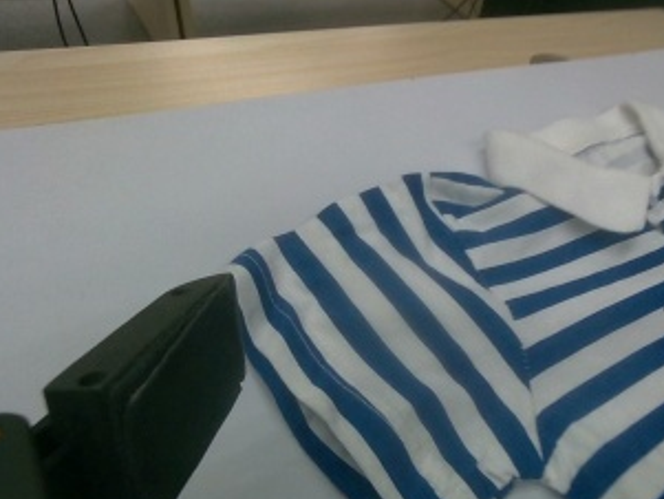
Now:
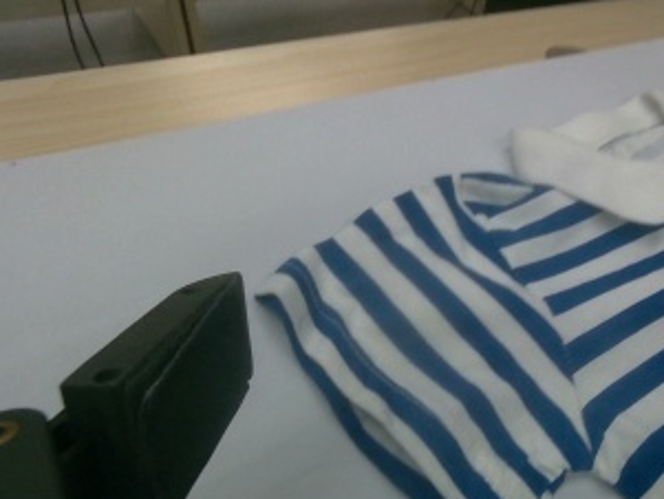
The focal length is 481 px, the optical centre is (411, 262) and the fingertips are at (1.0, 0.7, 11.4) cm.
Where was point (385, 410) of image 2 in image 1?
[332, 408]
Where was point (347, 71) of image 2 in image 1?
[332, 65]
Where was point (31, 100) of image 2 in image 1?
out of view
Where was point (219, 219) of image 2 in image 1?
[179, 206]
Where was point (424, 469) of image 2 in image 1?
[366, 471]
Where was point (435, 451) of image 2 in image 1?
[379, 453]
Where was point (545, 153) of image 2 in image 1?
[519, 156]
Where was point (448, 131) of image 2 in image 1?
[424, 129]
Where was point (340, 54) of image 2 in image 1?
[325, 46]
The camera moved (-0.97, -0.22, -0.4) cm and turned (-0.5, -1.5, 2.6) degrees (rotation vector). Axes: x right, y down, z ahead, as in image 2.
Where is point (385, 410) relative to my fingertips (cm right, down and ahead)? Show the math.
Same point in image 1: (332, 408)
Lens distortion: small
With the camera's turn undone = (332, 408) rotated by (0.5, 1.5, -2.6) degrees = (352, 406)
Shift in x = 352 - 385 = -33 px
Pixels from centre = 352 - 411 = -59 px
Depth = (focal length * move right - pixels from centre * move ahead) / shift = (481 * (-0.97) - (-59) * (-0.4)) / (-33) = (-466.57 - 23.6) / (-33) = -490.17 / (-33) = 14.9 cm
Right of the camera = (x - centre x) * depth / focal length = (385 - 411) * 14.9 / 481 = -0.8 cm
Down from the camera = (y - centre y) * depth / focal length = (410 - 262) * 14.9 / 481 = 4.6 cm
Offset = (right, down, depth) - fingertips = (-0.8, 4.6, 14.9) - (1.0, 0.7, 11.4) = (-1.8, 3.9, 3.5) cm
If I closed now, would that point be between the fingertips? no
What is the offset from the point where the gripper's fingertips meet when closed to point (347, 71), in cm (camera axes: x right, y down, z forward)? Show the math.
Same point in image 1: (332, 65)
Lens distortion: small, but the point shifts too little to triangulate reliably
Depth by eye ~ 30.7 cm
Right of the camera = (x - centre x) * depth / focal length = (347 - 411) * 30.7 / 481 = -4.1 cm
Down from the camera = (y - centre y) * depth / focal length = (71 - 262) * 30.7 / 481 = -12.2 cm
Offset = (right, down, depth) - fingertips = (-4.1, -12.2, 30.7) - (1.0, 0.7, 11.4) = (-5.1, -12.9, 19.3) cm
If I closed now, would that point be between the fingertips? no
